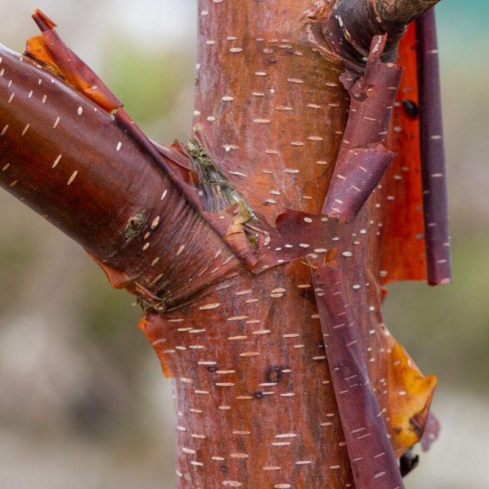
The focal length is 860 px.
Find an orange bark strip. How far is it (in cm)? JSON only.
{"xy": [402, 181], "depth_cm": 43.9}
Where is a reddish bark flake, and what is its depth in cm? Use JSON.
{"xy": [433, 153], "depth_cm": 42.6}
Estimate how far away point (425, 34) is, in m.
0.426
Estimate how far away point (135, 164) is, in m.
0.347
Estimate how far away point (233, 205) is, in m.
0.364
